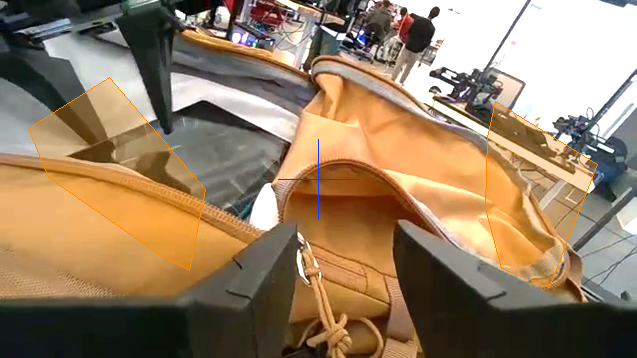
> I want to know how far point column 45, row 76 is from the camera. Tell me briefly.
About 8 inches from the camera.
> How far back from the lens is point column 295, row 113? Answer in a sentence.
I'd say 14 inches.
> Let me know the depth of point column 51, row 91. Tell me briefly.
Somewhere near 8 inches.
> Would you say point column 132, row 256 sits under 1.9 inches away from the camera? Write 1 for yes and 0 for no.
0
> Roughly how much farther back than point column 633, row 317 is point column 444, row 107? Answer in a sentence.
I'd say 97 inches.
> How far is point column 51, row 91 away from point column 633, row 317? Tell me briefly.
Approximately 11 inches.
